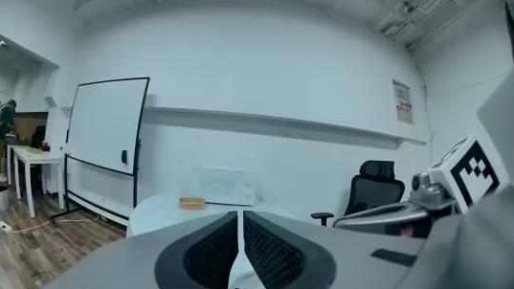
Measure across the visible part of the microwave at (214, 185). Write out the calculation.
Physical size ≈ 44.9 cm
Opposite edges: (191, 183), (255, 189)
Size in the image = √((255 − 191)² + (189 − 183)²) = 64 px
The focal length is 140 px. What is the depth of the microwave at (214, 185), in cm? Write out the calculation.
Distance = focal length × physical size ÷ size in the image = 140 × 44.9 ÷ 64 = 98.2 cm
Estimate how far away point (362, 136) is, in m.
1.355
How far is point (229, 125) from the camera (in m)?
1.409
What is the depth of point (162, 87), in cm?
130.2
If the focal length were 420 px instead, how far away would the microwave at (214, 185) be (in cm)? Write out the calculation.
Distance = focal length × physical size ÷ size in the image = 420 × 44.9 ÷ 64 = 294.7 cm
